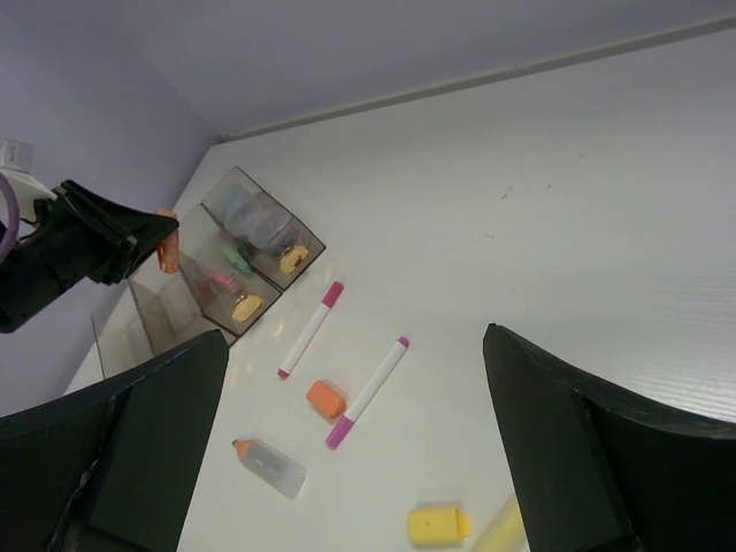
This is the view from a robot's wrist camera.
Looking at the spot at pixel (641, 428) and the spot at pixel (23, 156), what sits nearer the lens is the spot at pixel (641, 428).
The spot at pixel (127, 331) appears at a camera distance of 70.6 centimeters.
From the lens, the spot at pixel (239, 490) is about 44.8 centimeters away.
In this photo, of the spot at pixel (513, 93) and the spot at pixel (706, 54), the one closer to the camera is the spot at pixel (706, 54).
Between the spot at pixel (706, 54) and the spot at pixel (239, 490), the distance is 62.9 centimeters.
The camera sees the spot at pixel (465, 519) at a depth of 32.7 centimeters.
